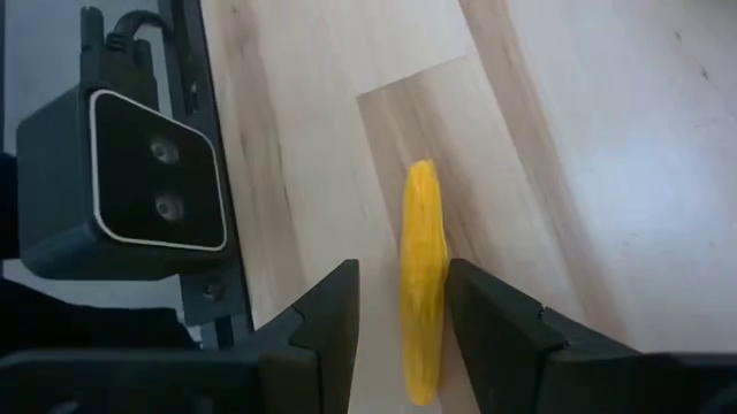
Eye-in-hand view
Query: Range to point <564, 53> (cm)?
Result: approximately 11.5 cm
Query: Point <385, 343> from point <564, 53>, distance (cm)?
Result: approximately 10.5 cm
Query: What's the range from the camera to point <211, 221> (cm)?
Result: approximately 11.8 cm
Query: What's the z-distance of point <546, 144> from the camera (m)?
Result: approximately 0.112 m
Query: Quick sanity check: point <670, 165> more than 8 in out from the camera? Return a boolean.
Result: false
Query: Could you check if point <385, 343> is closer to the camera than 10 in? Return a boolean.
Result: true
